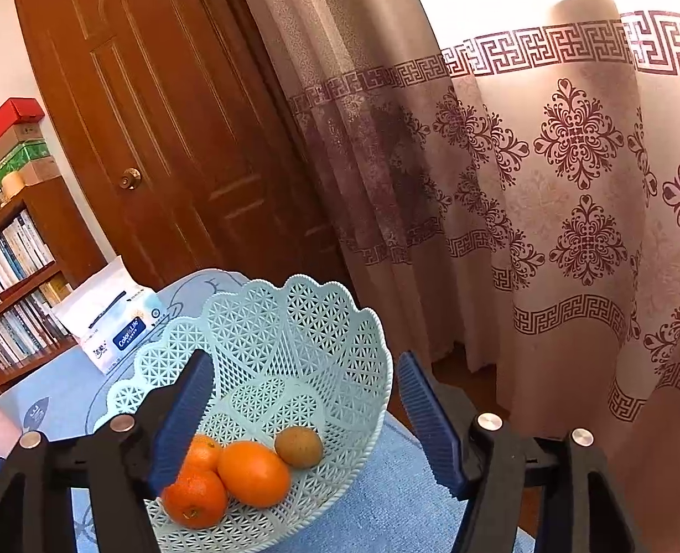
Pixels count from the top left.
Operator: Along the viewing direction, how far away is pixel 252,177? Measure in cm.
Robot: 108.0 cm
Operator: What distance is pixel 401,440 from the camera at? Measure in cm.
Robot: 19.0 cm
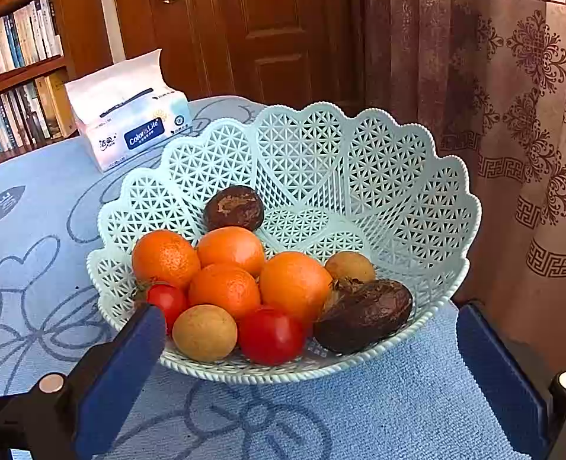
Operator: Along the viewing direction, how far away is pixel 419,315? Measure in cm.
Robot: 13.5 cm
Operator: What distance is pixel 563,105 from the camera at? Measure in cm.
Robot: 40.9 cm
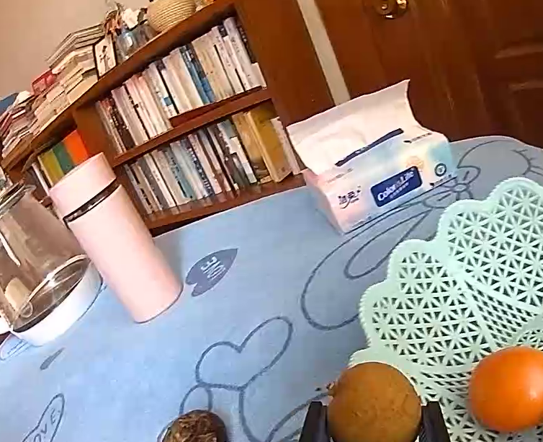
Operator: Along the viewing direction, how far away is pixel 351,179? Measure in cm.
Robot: 38.4 cm
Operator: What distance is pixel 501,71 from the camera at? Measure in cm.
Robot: 95.4 cm
